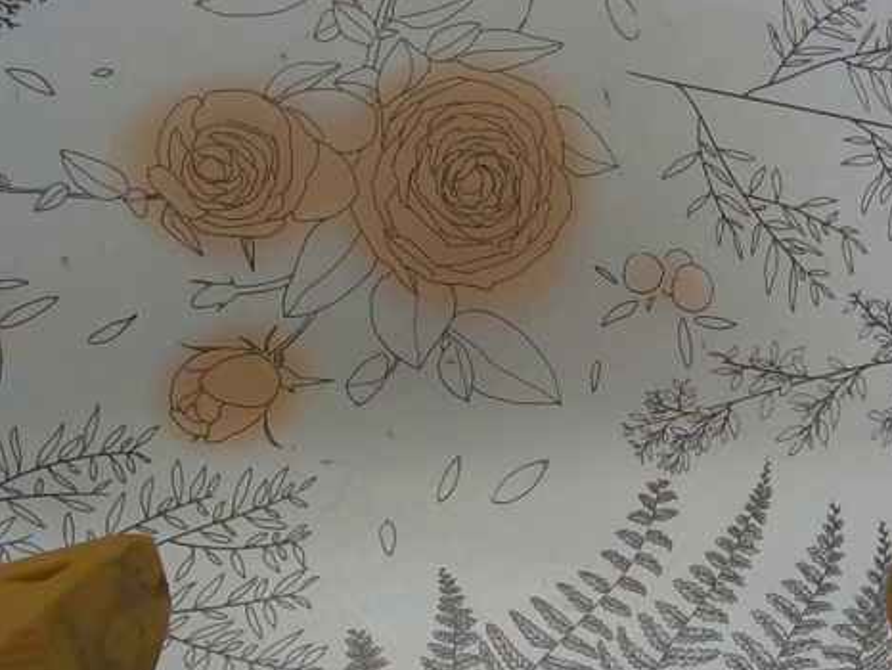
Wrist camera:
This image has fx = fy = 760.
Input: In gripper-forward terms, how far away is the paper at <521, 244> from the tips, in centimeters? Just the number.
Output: 6.2
